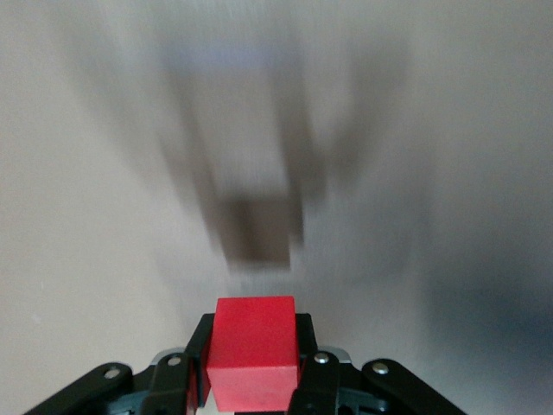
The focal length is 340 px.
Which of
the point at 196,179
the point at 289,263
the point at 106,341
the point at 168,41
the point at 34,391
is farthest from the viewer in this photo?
the point at 34,391

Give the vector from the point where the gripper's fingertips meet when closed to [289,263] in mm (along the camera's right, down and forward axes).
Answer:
(17, -29, 25)

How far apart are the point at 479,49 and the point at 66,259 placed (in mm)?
227

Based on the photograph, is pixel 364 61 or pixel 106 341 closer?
pixel 364 61

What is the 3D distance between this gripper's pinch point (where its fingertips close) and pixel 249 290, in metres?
0.036

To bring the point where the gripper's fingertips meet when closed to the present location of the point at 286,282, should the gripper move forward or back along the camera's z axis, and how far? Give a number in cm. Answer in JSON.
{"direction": "forward", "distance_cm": 3.2}

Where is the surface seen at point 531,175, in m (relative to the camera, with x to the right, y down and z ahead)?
(0.127, -0.017, 0.167)

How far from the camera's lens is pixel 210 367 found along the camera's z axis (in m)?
0.131

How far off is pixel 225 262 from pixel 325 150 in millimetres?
83

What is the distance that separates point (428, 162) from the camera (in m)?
0.162

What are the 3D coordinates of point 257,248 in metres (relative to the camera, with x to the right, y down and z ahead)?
(-0.012, 0.022, 0.183)

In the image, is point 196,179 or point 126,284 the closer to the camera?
point 196,179

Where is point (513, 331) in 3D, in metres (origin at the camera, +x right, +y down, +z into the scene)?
(0.157, 0.082, 0.221)

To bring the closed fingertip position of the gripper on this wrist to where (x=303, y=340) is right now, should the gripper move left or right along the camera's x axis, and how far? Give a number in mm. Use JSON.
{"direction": "right", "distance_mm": 21}

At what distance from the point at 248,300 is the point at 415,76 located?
0.125 meters

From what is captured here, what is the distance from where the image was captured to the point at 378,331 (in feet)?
0.714

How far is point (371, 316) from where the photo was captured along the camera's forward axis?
0.211m

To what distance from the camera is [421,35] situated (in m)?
0.135

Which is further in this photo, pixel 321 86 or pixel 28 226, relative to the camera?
pixel 28 226

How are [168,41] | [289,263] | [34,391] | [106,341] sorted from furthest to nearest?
1. [34,391]
2. [106,341]
3. [289,263]
4. [168,41]

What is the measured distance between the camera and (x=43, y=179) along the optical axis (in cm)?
16.0

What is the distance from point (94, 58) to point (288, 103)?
82mm

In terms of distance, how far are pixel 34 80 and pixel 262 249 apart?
128 millimetres

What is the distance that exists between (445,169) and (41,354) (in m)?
0.270

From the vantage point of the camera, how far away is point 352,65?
0.140 meters

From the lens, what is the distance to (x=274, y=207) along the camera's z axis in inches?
6.73

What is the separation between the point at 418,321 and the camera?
0.703 ft
